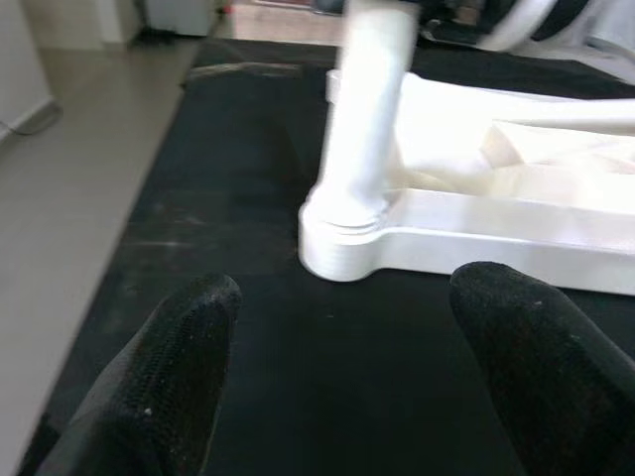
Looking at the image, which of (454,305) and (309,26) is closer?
(454,305)

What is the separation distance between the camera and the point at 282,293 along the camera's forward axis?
10.52 inches

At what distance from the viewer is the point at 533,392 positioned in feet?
0.233

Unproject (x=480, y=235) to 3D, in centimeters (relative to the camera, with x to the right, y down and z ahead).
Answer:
(10.7, -0.2, 26.8)

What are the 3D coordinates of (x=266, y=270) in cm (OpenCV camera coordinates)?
(-3.7, 2.2, 28.3)

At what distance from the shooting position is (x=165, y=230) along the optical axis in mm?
310

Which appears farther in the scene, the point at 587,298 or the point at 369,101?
the point at 587,298

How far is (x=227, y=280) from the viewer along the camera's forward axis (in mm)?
95

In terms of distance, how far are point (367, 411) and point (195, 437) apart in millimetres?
155

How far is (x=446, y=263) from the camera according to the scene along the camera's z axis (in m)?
0.279

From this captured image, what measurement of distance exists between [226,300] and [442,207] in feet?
0.715

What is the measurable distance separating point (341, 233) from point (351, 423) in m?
0.110

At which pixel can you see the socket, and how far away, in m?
(343, 244), 0.257 m

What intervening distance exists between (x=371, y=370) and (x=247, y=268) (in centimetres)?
11.1

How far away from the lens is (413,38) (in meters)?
0.200

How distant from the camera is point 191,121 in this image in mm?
470

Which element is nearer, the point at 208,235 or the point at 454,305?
the point at 454,305

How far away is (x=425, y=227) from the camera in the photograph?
0.286 m
